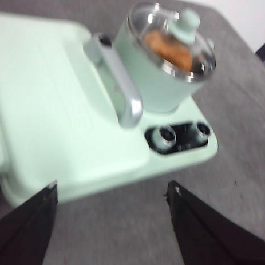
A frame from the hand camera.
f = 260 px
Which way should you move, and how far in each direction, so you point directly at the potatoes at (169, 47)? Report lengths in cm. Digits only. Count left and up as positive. (-8.2, +4.7)
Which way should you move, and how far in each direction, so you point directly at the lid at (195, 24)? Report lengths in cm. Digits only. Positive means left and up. (-11.3, +7.8)
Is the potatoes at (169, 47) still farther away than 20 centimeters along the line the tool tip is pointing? yes
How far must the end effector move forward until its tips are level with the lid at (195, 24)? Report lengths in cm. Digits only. 28.9
